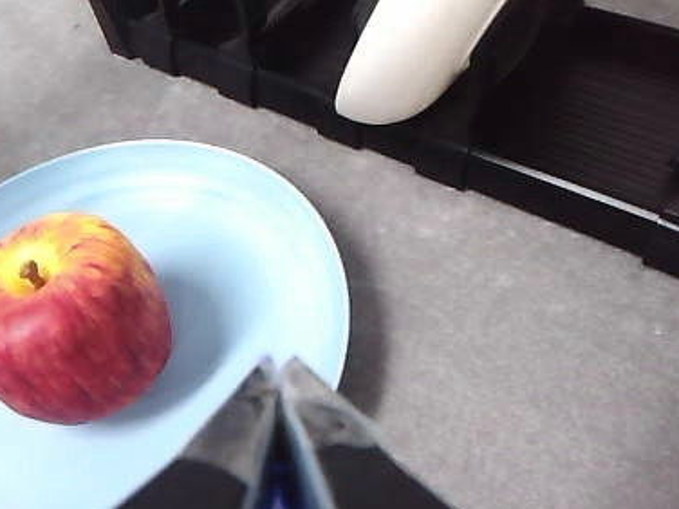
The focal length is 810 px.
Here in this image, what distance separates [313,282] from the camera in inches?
12.69

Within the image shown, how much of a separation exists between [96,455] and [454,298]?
0.149m

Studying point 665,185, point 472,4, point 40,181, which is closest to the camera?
point 472,4

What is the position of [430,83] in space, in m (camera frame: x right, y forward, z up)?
(0.031, 0.283, 0.059)

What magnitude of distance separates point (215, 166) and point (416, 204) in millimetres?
90

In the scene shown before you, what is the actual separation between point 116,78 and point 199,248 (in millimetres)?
138

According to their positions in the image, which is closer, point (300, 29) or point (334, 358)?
point (334, 358)

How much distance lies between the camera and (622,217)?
319 mm

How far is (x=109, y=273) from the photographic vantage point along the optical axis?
26.9 cm

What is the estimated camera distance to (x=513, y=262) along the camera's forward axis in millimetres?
333

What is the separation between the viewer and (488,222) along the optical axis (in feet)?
1.135

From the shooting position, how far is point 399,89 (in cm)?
27.5

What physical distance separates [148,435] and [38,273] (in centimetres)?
7.5

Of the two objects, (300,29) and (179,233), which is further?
(300,29)

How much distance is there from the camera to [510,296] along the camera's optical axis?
1.062 ft

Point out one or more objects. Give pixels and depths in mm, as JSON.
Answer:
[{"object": "apple", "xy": [62, 316], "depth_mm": 258}, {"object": "plate", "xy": [232, 249], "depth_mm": 346}]

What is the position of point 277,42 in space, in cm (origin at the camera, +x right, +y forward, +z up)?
(-3.1, 40.6, 10.7)

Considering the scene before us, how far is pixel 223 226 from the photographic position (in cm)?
35.3
